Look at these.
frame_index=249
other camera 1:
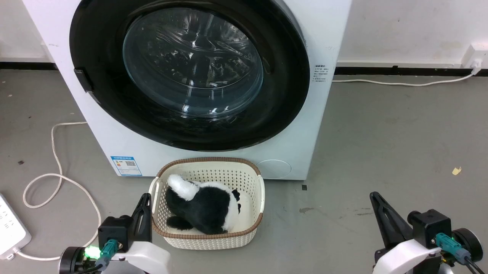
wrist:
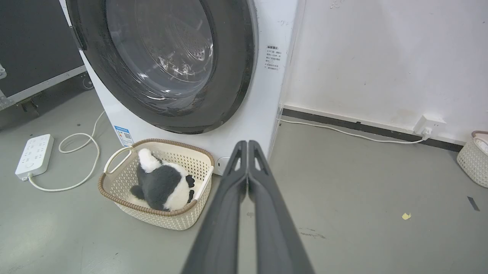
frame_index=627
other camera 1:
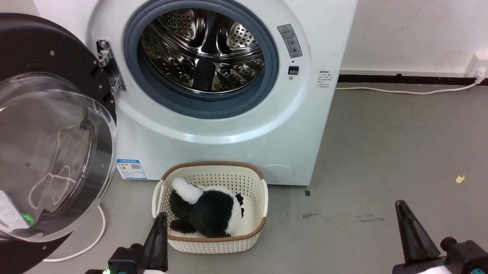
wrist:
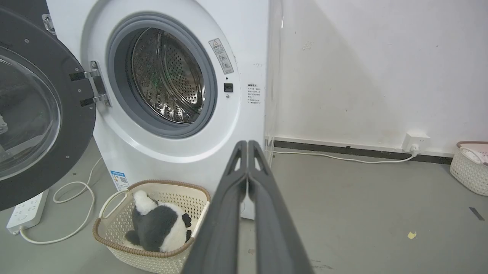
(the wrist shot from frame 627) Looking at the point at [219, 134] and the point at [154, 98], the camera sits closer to the point at [219, 134].
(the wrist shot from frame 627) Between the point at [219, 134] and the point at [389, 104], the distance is 831 mm.
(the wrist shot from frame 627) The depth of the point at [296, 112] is 978 mm.
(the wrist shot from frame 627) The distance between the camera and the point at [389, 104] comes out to 856 mm.
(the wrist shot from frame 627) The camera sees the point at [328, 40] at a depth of 802 mm.
